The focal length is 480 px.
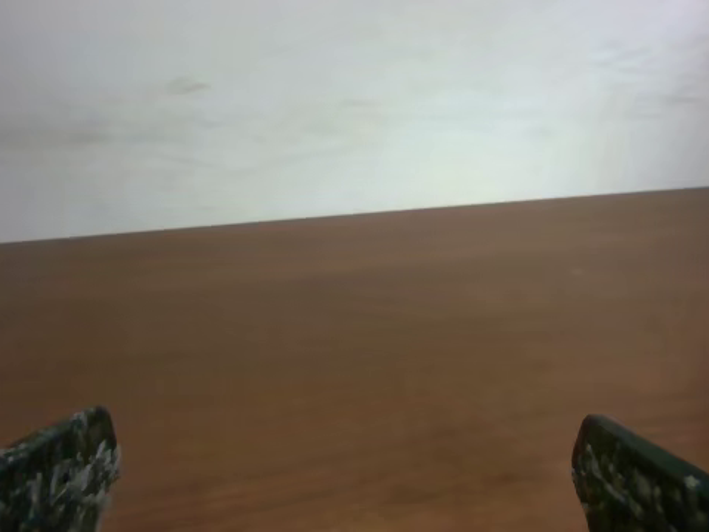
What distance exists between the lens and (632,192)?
70.9cm

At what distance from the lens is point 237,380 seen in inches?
14.49

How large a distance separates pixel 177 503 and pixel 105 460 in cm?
22.1

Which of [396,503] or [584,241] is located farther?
[584,241]

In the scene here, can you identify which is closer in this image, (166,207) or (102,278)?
(102,278)

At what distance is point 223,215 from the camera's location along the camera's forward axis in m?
0.614

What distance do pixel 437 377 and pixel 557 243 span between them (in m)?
0.287

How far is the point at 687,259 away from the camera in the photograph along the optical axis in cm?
53.3

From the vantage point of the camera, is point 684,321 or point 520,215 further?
point 520,215

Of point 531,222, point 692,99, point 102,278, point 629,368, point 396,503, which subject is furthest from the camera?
point 692,99

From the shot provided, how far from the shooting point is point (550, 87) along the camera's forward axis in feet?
2.014

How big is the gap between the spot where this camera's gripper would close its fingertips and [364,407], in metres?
0.258

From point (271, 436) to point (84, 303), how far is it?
0.260 metres

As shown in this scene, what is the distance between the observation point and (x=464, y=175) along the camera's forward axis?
0.650 meters

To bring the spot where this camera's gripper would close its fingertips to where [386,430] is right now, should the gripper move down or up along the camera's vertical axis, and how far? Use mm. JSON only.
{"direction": "down", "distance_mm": 78}

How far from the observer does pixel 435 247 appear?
0.560m

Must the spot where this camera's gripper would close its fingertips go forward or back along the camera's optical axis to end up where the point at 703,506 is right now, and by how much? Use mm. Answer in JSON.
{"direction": "back", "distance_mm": 31}

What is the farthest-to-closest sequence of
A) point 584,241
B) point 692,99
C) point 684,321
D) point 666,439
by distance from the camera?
point 692,99 → point 584,241 → point 684,321 → point 666,439

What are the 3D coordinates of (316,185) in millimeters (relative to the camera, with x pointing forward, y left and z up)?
(618, 48, 104)

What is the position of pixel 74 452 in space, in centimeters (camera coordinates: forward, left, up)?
(8.0, 4.7, -3.1)

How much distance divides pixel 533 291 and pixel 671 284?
146mm

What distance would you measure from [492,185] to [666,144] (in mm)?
267

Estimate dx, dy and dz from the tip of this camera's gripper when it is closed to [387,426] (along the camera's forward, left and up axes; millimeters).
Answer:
(233, -24, -76)

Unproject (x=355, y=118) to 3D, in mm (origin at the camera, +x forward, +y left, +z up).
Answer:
(586, -1, 180)

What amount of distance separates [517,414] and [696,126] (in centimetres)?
59.3

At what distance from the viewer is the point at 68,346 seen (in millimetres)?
405

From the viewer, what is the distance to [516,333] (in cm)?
41.8
